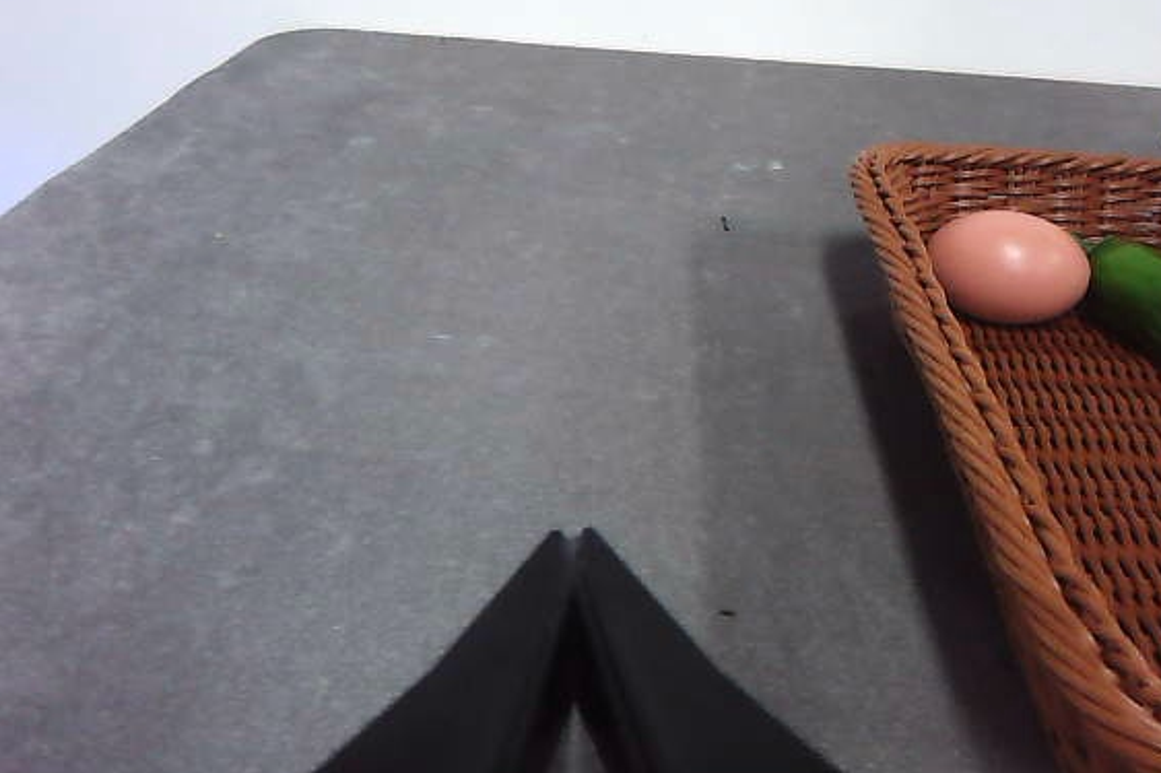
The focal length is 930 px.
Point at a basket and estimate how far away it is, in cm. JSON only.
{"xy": [1083, 452], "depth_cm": 31.3}
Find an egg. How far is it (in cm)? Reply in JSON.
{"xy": [1005, 266], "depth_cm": 35.8}
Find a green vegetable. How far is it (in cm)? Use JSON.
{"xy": [1147, 297], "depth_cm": 34.9}
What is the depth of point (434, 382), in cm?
35.3
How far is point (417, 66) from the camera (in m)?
0.674
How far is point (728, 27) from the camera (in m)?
0.692
